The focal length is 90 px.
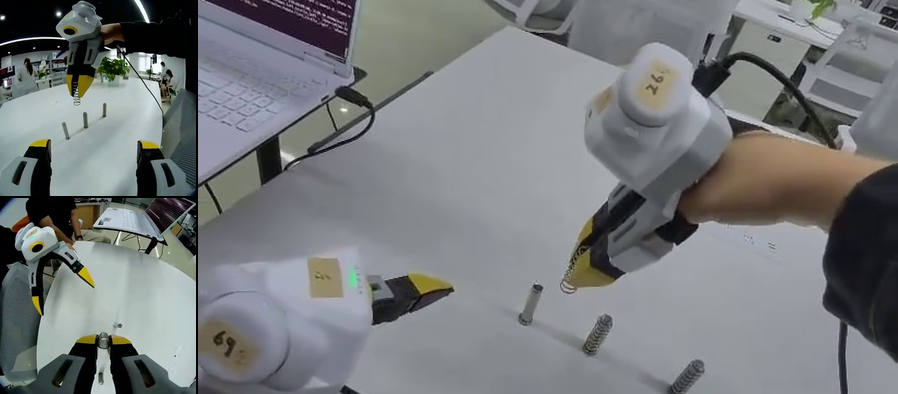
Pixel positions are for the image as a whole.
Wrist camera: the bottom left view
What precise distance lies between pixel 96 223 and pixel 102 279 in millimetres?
222

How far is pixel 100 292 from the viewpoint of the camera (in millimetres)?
291

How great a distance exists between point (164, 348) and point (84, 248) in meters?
0.56

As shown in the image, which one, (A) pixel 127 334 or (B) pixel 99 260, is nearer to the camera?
(A) pixel 127 334

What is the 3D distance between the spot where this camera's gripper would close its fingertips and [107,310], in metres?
0.15

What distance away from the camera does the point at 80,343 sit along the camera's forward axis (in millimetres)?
84

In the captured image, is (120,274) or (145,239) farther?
(145,239)

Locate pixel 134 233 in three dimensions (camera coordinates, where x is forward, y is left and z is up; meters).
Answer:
(0.228, -0.124, 0.224)

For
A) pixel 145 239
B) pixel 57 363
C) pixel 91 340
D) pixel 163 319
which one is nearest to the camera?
pixel 57 363

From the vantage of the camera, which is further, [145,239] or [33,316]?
[145,239]

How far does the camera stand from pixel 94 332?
0.25m

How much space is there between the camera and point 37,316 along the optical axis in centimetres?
27.8

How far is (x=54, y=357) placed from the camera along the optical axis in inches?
8.43

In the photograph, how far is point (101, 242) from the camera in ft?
2.12

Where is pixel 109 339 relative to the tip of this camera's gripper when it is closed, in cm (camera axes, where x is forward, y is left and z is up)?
(-2.3, -0.5, 0.8)

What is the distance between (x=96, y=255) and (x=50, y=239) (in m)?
0.25

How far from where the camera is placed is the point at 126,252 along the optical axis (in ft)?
1.18

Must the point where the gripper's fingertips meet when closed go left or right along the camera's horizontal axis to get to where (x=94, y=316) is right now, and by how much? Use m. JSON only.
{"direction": "left", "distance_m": 0.022}

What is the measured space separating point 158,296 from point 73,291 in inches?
12.93

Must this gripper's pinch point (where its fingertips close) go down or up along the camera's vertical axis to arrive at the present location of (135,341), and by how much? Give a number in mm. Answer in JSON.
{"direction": "down", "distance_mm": 86}

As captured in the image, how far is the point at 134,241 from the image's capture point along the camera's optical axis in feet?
4.68

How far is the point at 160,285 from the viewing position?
30.4 centimetres

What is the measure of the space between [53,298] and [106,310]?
0.19 meters

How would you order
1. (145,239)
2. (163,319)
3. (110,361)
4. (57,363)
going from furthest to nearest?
1. (145,239)
2. (163,319)
3. (110,361)
4. (57,363)

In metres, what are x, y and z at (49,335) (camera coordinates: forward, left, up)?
(0.241, 0.170, -0.134)

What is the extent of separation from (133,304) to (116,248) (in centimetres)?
27.3

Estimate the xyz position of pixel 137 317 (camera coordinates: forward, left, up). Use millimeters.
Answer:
(262, -133, -73)
